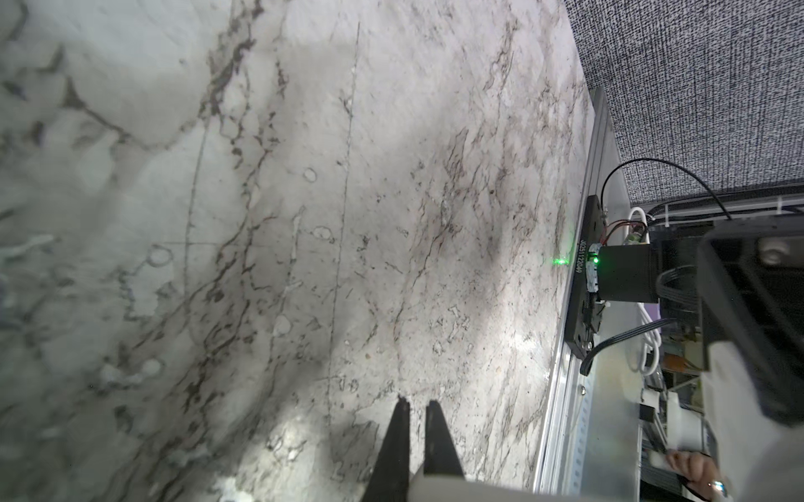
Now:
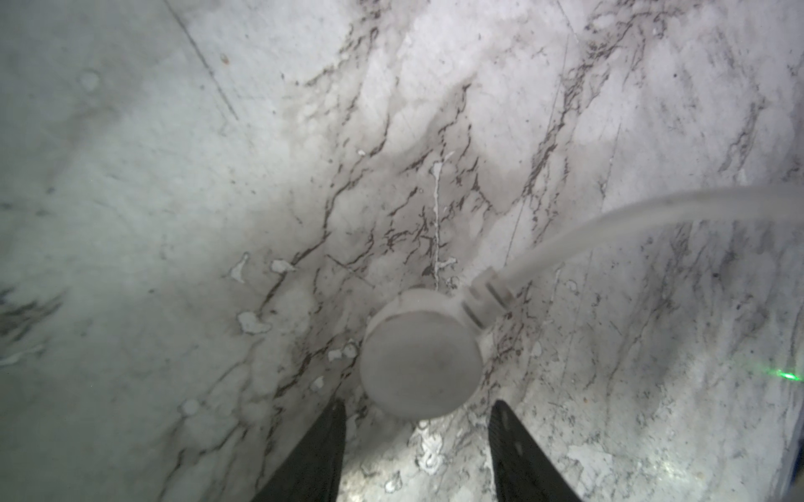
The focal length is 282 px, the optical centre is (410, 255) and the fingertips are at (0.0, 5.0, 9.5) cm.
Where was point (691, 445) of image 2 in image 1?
[488, 348]
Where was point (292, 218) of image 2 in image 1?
out of view
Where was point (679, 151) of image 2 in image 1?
[440, 65]
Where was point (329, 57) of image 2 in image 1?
out of view
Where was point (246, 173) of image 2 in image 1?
out of view
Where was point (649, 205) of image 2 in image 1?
[414, 126]
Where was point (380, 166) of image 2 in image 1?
out of view
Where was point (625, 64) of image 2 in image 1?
out of view
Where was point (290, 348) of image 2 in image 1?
out of view
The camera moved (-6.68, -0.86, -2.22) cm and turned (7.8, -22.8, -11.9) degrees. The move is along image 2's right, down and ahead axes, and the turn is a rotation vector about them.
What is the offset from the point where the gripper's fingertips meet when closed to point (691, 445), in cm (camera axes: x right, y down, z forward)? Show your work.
Match in image 1: (488, 348)
Lens distortion: small
Corrected for the turn = (488, 348) rotated by (-7.8, 22.8, 11.9) degrees = (608, 452)
Disparity in x = 608 − 691 = -83 px
Pixels from centre = 608 − 410 = 198 px
Depth = (focal length × move right − pixels from centre × move ahead) ÷ disparity = (282 × (-6.68) − 198 × (-2.22)) ÷ (-83) = (-1883.76 − (-439.56)) ÷ (-83) = -1444.2 ÷ (-83) = 17.4 cm
Right of the camera ≈ 17.4 cm
Down from the camera ≈ 11.1 cm
Offset = (right, down, depth) − fingertips = (17.4, 11.1, 17.4) − (0.0, 5.0, 9.5) = (17.4, 6.1, 7.9) cm
Between the fingers? no
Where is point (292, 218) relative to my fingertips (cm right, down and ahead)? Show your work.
Match in image 1: out of view, so can't triangulate
Estimated depth ≈ 9.0 cm
Right of the camera = (x − centre x) × depth ÷ focal length = (292 − 410) × 9.0 ÷ 282 = -3.8 cm
Down from the camera = (y − centre y) × depth ÷ focal length = (218 − 255) × 9.0 ÷ 282 = -1.2 cm
Offset = (right, down, depth) − fingertips = (-3.8, -1.2, 9.0) − (0.0, 5.0, 9.5) = (-3.8, -6.2, -0.5) cm
Between the fingers? no
